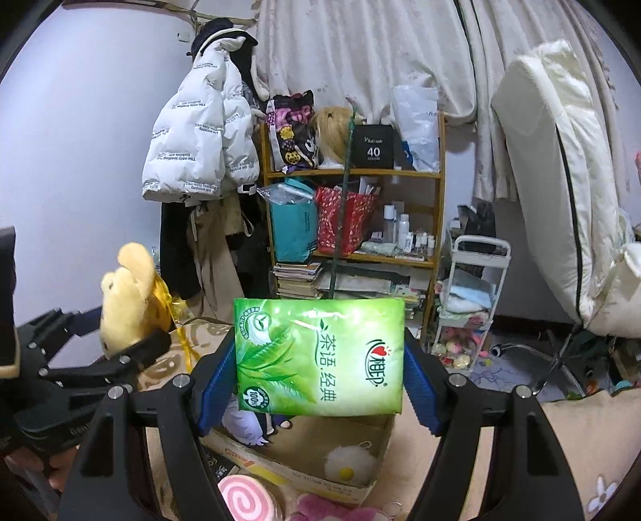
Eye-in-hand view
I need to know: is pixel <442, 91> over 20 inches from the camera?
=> yes
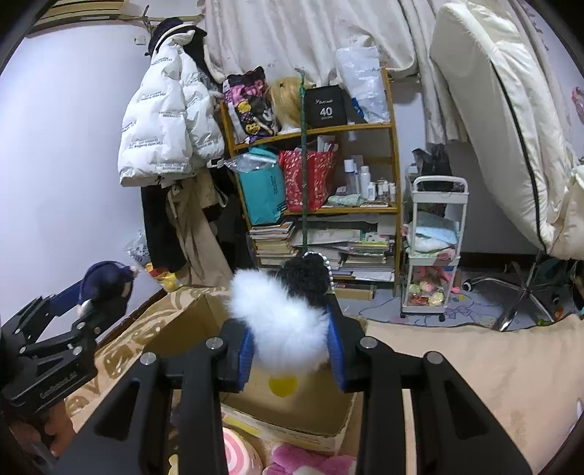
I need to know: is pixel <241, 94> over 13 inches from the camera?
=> yes
